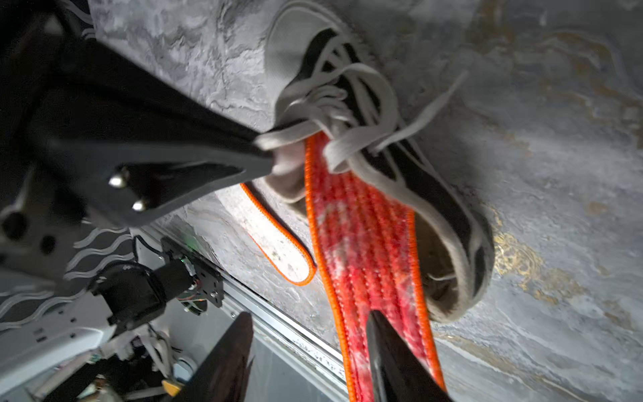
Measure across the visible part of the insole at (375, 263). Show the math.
Actual size: about 5.7 cm
Opposite edges: (320, 274), (417, 256)
Apparent size = sqrt((417 - 320)^2 + (274 - 256)^2) = 99 px
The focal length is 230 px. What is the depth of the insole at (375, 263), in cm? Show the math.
Distance from the camera = focal length * actual size / apparent size = 230 * 5.7 / 99 = 13.2 cm
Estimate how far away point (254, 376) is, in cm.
43.5
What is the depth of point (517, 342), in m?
0.176
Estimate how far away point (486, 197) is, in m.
0.162
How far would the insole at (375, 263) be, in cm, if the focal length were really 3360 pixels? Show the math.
Distance from the camera = focal length * actual size / apparent size = 3360 * 5.7 / 99 = 193.5 cm
